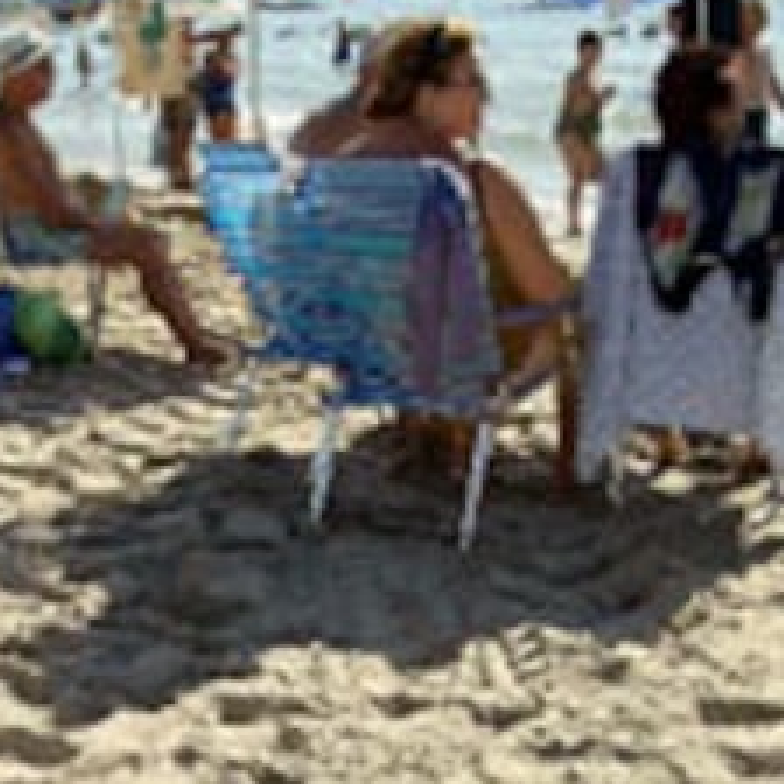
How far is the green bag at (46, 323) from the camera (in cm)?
631.6
